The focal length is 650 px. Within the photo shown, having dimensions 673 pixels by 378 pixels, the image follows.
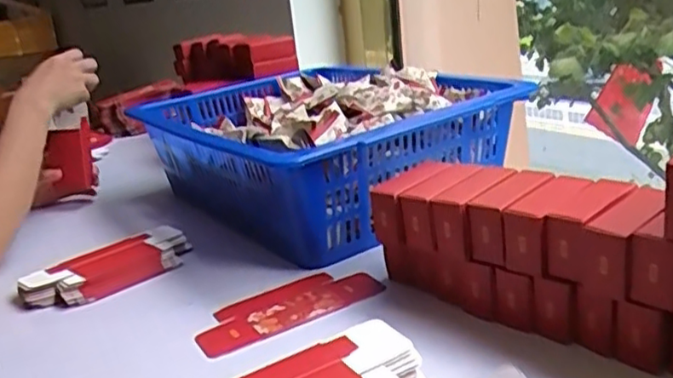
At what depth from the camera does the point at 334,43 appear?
1899 millimetres

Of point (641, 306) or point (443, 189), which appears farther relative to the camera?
point (443, 189)

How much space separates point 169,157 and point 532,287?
470 millimetres

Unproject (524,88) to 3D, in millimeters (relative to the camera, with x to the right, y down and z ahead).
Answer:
(220, -118, 757)

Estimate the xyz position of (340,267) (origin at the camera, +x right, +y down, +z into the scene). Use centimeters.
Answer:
(0.4, 7.7, 63.1)

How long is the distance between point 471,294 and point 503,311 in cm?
2.9

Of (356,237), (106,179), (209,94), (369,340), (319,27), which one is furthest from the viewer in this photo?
(319,27)

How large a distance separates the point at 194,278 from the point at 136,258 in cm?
6.4

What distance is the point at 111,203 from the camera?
840mm

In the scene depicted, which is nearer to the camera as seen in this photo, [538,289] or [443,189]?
[538,289]

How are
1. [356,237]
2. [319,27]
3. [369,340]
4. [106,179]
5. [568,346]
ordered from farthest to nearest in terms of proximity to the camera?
1. [319,27]
2. [106,179]
3. [356,237]
4. [568,346]
5. [369,340]

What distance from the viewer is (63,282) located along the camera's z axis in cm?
60.0

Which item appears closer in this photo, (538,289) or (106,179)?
(538,289)

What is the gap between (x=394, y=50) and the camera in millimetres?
1887

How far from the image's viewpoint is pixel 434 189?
0.561 metres

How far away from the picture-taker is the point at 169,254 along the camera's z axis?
669 millimetres

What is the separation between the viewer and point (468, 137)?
73.4 cm

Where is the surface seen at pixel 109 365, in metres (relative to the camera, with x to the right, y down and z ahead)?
(-0.261, 0.203, 0.743)

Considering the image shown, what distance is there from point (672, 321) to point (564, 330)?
0.080 m

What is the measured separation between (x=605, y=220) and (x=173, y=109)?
65.3 centimetres

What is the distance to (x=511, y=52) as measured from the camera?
214.9cm

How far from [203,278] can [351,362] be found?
322 millimetres

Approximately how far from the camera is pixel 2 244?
0.798m
